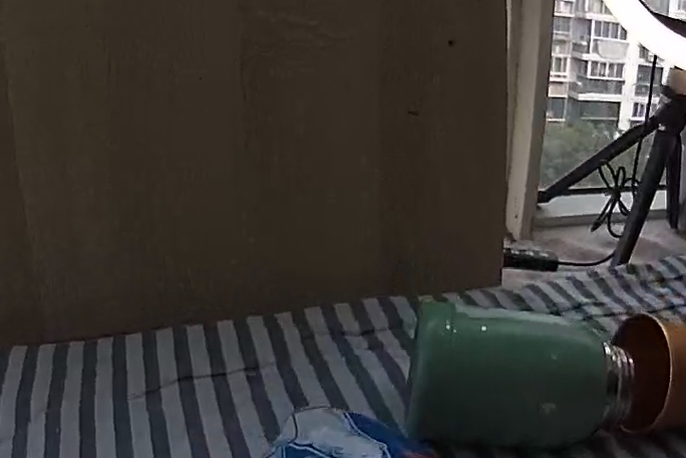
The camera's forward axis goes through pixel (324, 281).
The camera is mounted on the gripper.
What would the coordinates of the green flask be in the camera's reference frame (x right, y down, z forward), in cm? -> (8.6, 4.3, 31.0)
